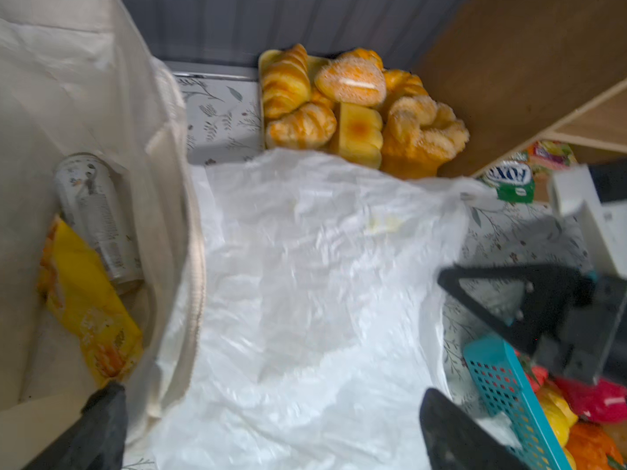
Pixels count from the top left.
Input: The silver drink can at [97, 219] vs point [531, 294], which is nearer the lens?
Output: point [531, 294]
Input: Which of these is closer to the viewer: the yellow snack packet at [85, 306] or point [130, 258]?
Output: the yellow snack packet at [85, 306]
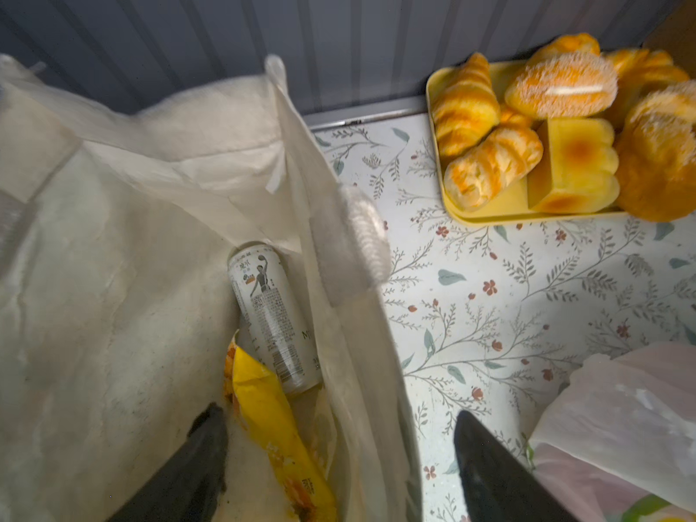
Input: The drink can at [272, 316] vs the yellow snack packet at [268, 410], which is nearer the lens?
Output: the yellow snack packet
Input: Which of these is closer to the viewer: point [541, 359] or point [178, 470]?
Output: point [178, 470]
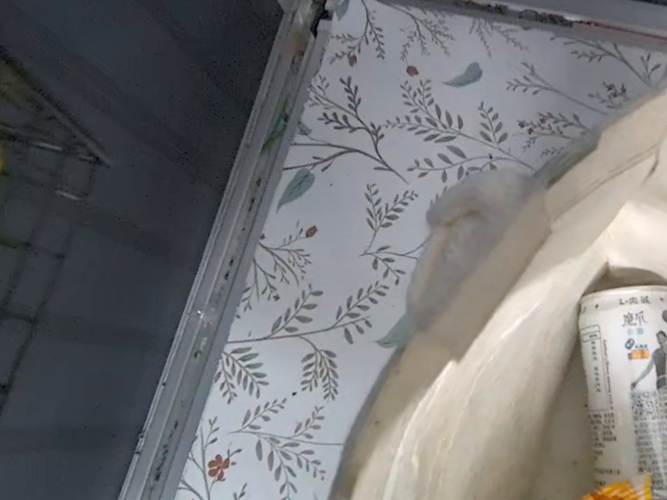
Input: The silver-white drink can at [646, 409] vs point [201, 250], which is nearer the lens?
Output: the silver-white drink can at [646, 409]
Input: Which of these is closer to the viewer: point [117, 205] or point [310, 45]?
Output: point [117, 205]
